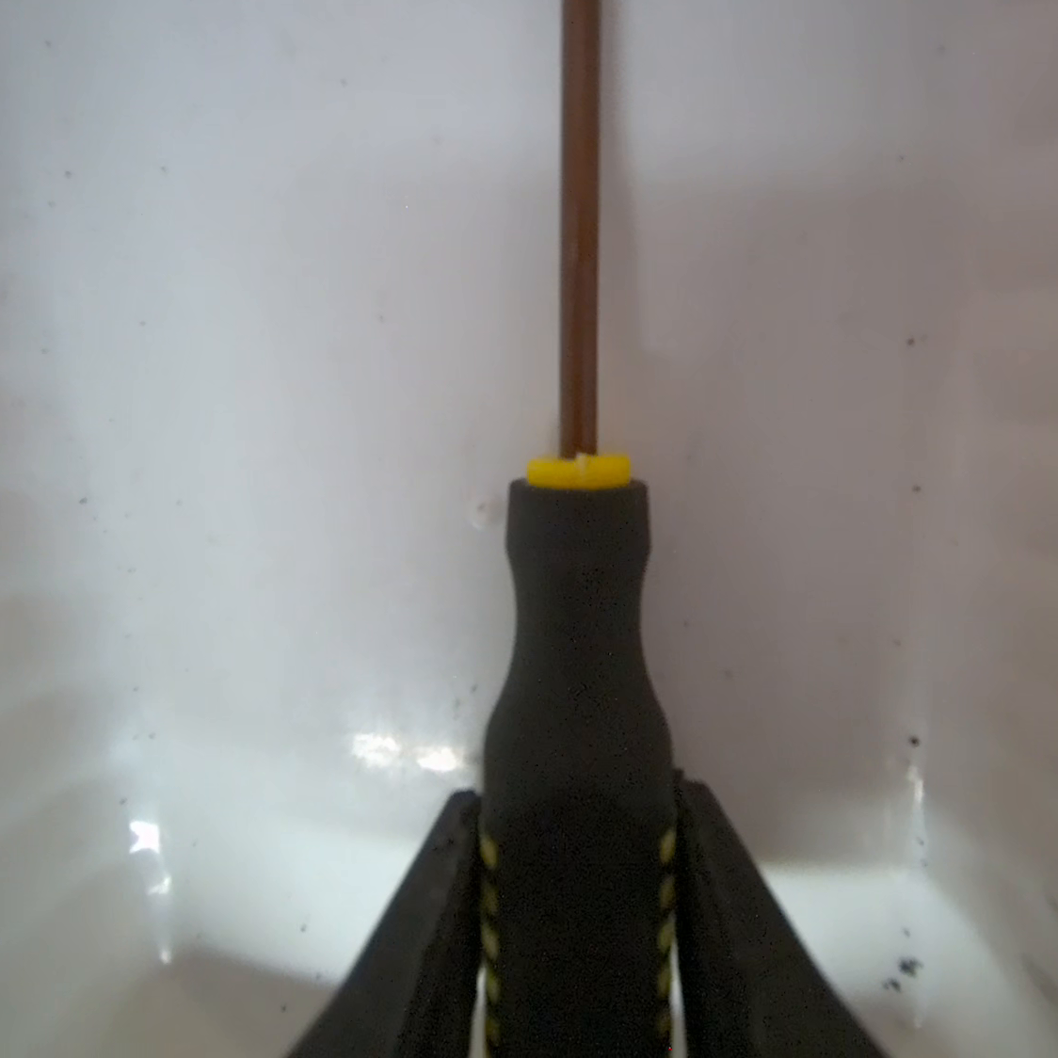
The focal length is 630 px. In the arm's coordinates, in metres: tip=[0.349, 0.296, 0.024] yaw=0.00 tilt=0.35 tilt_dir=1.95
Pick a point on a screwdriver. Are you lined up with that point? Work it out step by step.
Screwdriver: at (576, 809)
Going straight down, the gripper lands at: (564, 841)
Error right in the picture ≈ 0.003 m
Error up in the picture ≈ 0.016 m
Picture right, in the arm's axes = (cos(yaw), sin(yaw)) = (cos(0.00), sin(0.00)) = (1.000, 0.000)
Picture up, in the arm's axes = (-sin(yaw), cos(yaw)) = (0.000, 1.000)
Move = error right × picture right + error up × picture up = 0.003 × (1.000, 0.000) + 0.016 × (0.000, 1.000) = (0.003, 0.016) m
New position = tip + move = (0.349, 0.296) + (0.003, 0.016) = (0.352, 0.312) m
Distance to move = √(0.003² + 0.016²) = 0.016 m
Lined up (within 0.02 m)? 0.016 < 0.02, so yes
